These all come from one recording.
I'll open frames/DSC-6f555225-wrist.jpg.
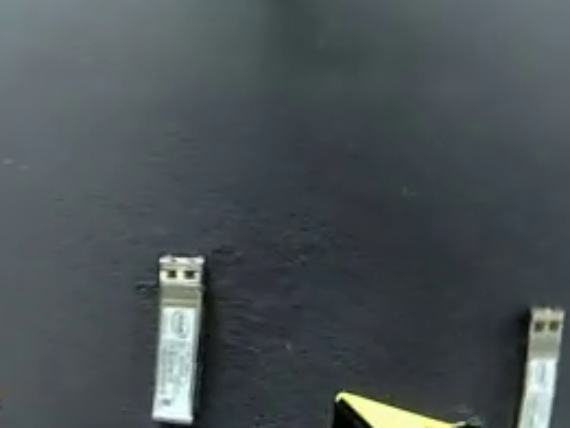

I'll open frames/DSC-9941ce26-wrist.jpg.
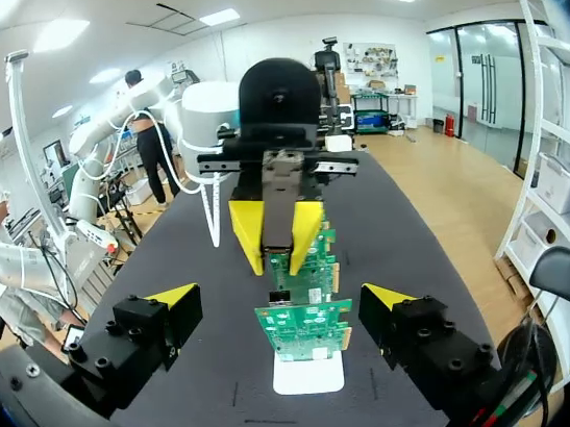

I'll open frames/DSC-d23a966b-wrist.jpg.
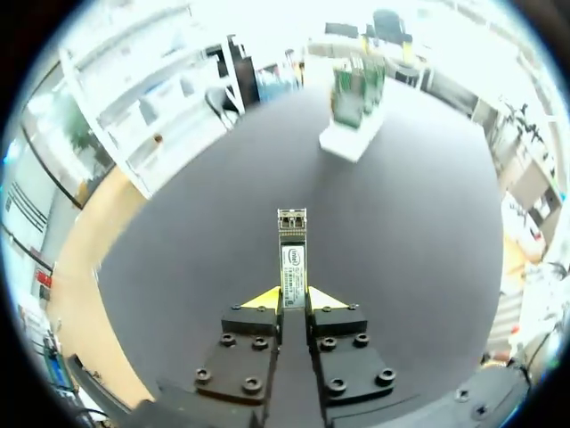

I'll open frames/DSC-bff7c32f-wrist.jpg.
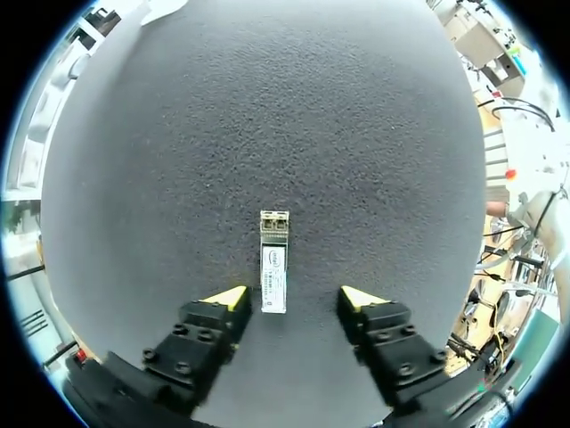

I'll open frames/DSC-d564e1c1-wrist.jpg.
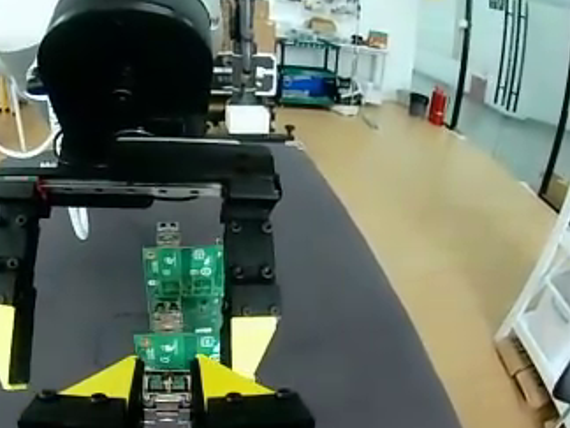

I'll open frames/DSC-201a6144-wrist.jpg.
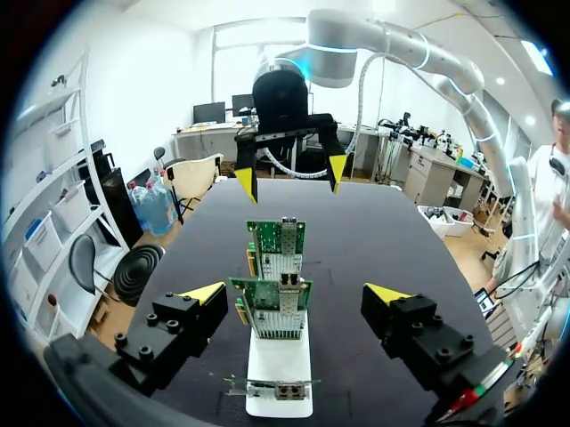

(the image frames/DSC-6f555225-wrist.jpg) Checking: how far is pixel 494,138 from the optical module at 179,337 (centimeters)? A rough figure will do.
About 14 cm.
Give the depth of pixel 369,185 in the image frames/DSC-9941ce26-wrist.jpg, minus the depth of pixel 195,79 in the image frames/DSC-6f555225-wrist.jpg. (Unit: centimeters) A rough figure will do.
38 cm.
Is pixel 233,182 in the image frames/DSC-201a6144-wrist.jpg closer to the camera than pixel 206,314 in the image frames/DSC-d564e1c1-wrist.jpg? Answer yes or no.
No.
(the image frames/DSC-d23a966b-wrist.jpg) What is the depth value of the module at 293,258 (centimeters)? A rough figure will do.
About 11 cm.
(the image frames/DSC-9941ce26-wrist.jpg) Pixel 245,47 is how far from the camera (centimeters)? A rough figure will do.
About 313 cm.
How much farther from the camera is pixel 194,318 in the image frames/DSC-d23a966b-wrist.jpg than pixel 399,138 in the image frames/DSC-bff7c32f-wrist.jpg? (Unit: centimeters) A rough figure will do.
9 cm.
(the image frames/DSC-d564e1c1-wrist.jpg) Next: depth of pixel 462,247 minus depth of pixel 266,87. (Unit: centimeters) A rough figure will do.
About -141 cm.
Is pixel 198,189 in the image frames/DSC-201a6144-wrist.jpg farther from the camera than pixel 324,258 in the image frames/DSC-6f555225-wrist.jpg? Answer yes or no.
Yes.
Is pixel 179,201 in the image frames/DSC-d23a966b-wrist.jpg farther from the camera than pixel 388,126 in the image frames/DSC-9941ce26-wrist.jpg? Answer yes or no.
No.
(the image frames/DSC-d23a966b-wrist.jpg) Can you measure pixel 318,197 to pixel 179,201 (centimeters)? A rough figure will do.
About 25 cm.
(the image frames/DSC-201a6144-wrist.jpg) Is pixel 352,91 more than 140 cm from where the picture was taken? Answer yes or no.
Yes.
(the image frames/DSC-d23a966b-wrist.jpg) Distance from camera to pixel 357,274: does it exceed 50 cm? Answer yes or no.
No.
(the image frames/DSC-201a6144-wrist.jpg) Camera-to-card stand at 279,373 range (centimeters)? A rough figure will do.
About 17 cm.
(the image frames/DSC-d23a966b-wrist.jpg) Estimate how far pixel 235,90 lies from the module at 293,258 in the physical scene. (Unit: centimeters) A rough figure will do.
About 177 cm.
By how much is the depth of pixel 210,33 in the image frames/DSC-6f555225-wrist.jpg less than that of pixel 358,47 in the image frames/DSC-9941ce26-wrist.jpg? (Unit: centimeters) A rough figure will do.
289 cm.
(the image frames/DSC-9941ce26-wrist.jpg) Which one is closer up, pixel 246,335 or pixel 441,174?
Pixel 246,335.
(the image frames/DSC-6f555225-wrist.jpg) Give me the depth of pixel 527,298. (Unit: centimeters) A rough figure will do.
About 15 cm.
